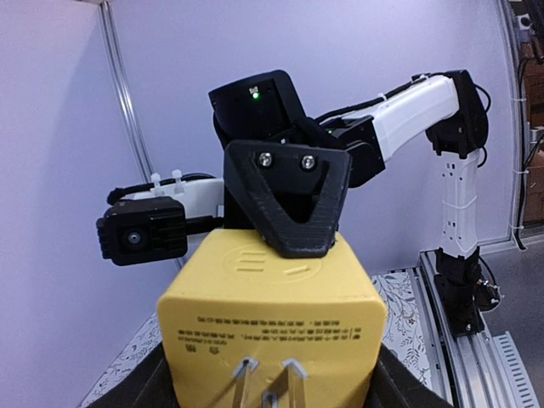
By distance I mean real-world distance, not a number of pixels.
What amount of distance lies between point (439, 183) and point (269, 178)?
671mm

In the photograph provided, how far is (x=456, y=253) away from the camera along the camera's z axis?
0.435 meters

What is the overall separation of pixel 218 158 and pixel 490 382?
0.787 m

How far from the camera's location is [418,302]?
572 mm

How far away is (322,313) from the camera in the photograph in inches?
2.52

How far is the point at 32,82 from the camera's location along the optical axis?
0.458 m

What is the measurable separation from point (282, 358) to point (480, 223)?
0.821m

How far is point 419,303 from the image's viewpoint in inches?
22.37

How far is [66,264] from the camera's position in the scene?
52.3 cm

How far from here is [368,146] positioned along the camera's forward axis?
255 mm

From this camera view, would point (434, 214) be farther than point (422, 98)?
Yes

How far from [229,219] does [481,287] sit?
630mm

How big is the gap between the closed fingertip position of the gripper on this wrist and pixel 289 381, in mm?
25

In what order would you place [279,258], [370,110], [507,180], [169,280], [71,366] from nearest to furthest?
[279,258] → [370,110] → [71,366] → [507,180] → [169,280]

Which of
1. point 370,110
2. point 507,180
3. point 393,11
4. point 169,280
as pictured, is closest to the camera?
point 370,110

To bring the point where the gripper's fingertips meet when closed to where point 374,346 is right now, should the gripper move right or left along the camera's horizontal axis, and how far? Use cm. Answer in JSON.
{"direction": "right", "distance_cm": 2.7}

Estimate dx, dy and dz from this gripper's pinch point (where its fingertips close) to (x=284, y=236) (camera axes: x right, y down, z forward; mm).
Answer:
(5, -40, 3)

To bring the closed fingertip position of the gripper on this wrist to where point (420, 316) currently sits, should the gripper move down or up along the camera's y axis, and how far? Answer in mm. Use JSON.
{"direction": "down", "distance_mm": 196}

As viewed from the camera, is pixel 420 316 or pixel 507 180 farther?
pixel 507 180

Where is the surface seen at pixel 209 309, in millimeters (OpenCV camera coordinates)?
(-14, 26, 65)

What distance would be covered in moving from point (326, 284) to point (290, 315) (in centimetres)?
1.4

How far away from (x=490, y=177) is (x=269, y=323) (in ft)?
2.606

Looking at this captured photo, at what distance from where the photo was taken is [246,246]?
10.0cm

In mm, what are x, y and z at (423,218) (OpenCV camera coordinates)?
(408, 51, 692)

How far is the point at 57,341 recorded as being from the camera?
45.0 centimetres

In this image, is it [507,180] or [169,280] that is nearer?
[507,180]

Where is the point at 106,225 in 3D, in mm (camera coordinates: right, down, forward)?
(-93, 15, 147)
